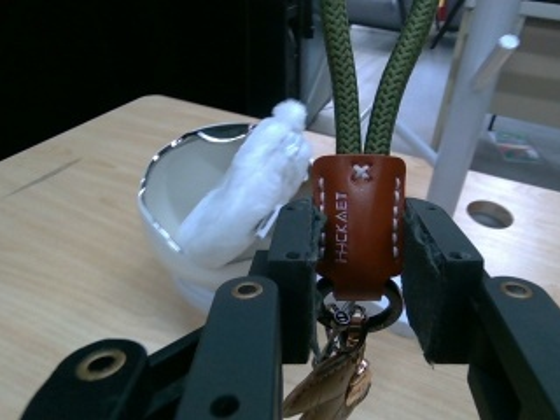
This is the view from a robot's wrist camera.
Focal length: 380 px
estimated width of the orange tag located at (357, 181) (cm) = 1.9
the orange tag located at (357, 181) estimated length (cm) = 3.6
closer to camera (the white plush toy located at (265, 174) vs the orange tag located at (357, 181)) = orange tag
